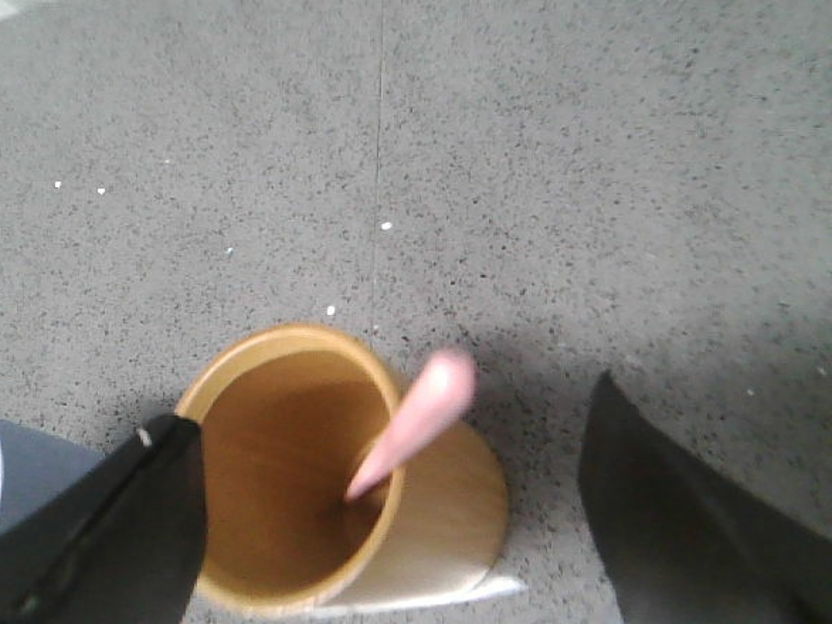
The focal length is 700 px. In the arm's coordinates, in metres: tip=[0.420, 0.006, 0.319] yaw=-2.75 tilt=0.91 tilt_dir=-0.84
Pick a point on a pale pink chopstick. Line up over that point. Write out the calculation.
Pale pink chopstick: pixel (410, 423)
Spot straight below the gripper: (594, 561)
Offset right in the picture ≈ -0.002 m
Offset up in the picture ≈ 0.010 m
Picture right, in the arm's axes = (cos(yaw), sin(yaw)) = (cos(-2.75), sin(-2.75)) = (-0.924, -0.382)
Picture up, in the arm's axes = (-sin(yaw), cos(yaw)) = (0.382, -0.924)
Move = offset right × picture right + offset up × picture up = -0.002 × (-0.924, -0.382) + 0.010 × (0.382, -0.924) = (0.006, -0.008) m
New position = tip + move = (0.420, 0.006) + (0.006, -0.008) = (0.426, -0.002) m
Distance to move = √(0.006² + (-0.008)²) = 0.010 m
Lined up to begin with (within 0.02 m)? 0.010 < 0.02, so yes
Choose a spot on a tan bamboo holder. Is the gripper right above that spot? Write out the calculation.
Tan bamboo holder: pixel (308, 475)
Spot straight below the gripper: (594, 561)
Offset right in the picture ≈ -0.097 m
Offset up in the picture ≈ 0.032 m
Picture right, in the arm's axes = (cos(yaw), sin(yaw)) = (cos(-2.75), sin(-2.75)) = (-0.924, -0.382)
Picture up, in the arm's axes = (-sin(yaw), cos(yaw)) = (0.382, -0.924)
Move = offset right × picture right + offset up × picture up = -0.097 × (-0.924, -0.382) + 0.032 × (0.382, -0.924) = (0.102, 0.007) m
New position = tip + move = (0.420, 0.006) + (0.102, 0.007) = (0.522, 0.013) m
Distance to move = √(0.102² + 0.007²) = 0.102 m
Lined up (within 0.02 m)? 0.102 ≥ 0.02, so no
